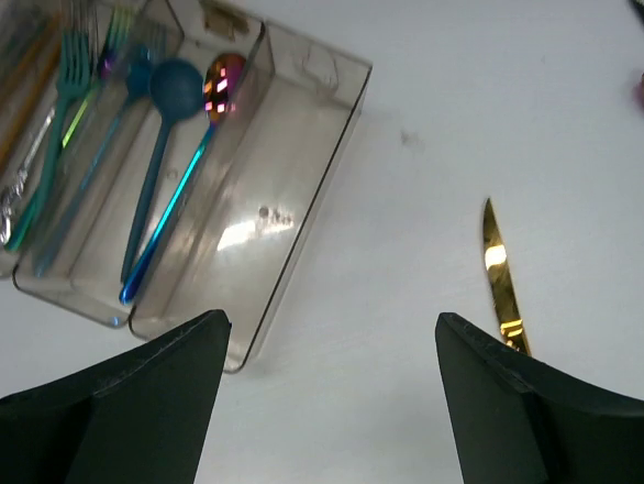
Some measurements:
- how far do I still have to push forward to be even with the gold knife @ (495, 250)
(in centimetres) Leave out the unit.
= 15.3
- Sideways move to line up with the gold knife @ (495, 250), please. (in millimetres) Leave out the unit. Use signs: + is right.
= 124
